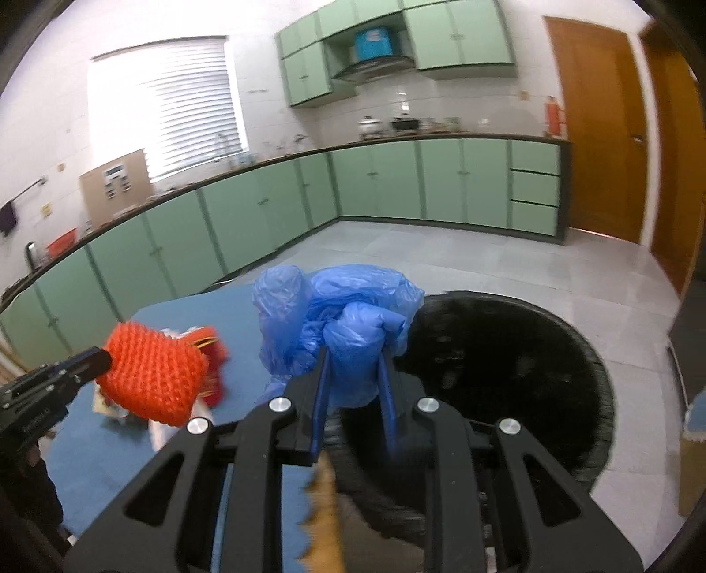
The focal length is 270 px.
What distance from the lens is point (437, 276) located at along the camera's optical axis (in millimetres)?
1452

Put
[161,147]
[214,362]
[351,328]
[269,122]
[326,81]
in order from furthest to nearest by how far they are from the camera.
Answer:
1. [269,122]
2. [326,81]
3. [161,147]
4. [214,362]
5. [351,328]

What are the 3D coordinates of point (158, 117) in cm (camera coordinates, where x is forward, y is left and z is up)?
(138.5, 156.8, 136.7)

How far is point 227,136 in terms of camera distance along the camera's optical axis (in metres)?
1.948

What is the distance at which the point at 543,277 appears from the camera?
4.094ft

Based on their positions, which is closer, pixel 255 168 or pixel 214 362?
pixel 214 362

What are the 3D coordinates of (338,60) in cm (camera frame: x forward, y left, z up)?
(194.3, 17.0, 222.9)

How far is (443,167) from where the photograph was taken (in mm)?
1798

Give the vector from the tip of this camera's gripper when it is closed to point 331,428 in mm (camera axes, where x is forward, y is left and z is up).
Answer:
(108, 25, -98)

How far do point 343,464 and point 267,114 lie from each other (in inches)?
113.17

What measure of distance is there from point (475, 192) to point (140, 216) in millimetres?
2242

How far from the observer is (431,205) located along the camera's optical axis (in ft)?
6.641

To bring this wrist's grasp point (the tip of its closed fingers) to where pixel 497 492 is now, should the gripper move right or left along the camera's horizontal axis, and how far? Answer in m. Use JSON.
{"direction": "right", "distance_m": 0.036}

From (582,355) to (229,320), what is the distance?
0.568 m

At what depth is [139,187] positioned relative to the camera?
1263 mm

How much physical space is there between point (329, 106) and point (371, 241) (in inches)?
70.60

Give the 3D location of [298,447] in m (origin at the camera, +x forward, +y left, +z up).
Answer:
(0.064, 0.016, -0.043)

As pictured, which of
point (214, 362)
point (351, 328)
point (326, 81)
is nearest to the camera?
point (351, 328)

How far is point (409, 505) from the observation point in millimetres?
165

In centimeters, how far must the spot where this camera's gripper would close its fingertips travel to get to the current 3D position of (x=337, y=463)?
14.5

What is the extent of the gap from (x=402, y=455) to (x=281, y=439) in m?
0.034

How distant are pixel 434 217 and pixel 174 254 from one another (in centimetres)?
192.5

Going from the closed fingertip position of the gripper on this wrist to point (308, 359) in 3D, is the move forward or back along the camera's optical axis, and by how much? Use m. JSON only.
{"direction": "back", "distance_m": 0.021}

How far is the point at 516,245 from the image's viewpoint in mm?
1614

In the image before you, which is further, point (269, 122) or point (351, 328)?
point (269, 122)

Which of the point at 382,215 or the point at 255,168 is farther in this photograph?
the point at 382,215

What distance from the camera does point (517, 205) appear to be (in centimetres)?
160.2
